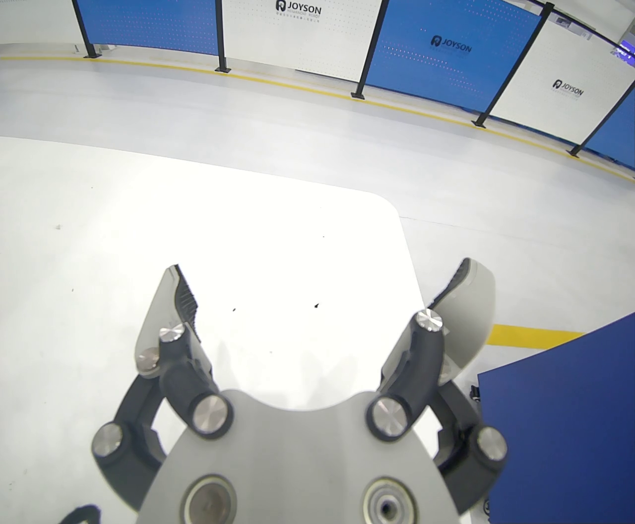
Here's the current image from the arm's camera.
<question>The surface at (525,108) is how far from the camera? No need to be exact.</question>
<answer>2.3 m.</answer>
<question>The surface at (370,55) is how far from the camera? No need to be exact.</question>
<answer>2.1 m.</answer>
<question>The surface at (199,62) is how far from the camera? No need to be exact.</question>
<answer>2.3 m.</answer>
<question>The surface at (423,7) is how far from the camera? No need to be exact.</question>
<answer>1.8 m.</answer>
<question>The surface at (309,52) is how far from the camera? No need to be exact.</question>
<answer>2.2 m.</answer>
